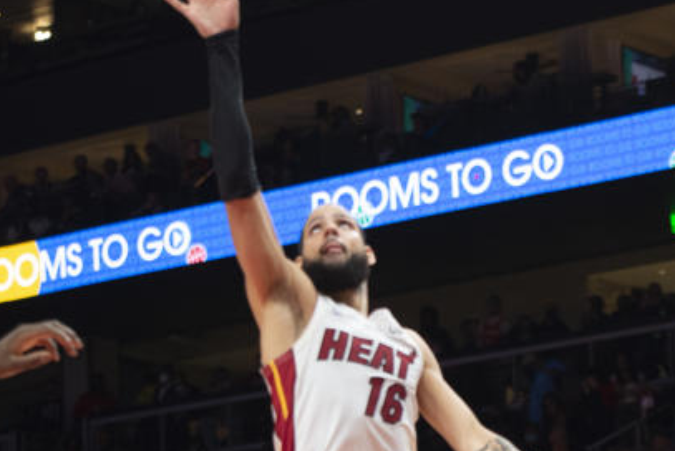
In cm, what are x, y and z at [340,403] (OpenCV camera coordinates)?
(1, 52, 595)

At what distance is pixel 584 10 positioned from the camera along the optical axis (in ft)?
80.0

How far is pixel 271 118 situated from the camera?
29829 millimetres

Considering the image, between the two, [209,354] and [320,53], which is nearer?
[320,53]

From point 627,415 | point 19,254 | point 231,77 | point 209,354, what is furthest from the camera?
point 209,354

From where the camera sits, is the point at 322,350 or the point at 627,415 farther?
the point at 627,415

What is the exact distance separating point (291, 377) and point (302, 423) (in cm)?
14

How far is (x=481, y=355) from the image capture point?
77.9ft

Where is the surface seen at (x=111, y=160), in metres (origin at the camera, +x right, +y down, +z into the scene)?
(-3.02, -0.87, 27.74)

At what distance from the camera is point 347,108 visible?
28624 mm

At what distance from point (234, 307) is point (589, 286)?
16.6 ft

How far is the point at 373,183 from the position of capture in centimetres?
2315

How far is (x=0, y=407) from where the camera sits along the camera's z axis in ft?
110

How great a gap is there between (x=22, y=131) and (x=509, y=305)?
733 cm

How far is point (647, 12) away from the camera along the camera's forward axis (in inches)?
984

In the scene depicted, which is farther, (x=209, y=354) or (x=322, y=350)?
(x=209, y=354)

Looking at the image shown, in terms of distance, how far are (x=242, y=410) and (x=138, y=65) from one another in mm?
5066

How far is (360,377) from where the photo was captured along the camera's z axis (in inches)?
237

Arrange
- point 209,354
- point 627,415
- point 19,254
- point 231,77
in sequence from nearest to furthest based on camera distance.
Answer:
point 231,77 < point 627,415 < point 19,254 < point 209,354

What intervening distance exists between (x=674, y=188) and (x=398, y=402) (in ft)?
57.3

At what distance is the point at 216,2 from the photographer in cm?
609

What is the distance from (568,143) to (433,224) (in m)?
2.23

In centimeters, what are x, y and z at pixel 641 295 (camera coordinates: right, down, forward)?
(356, 82, 2383)
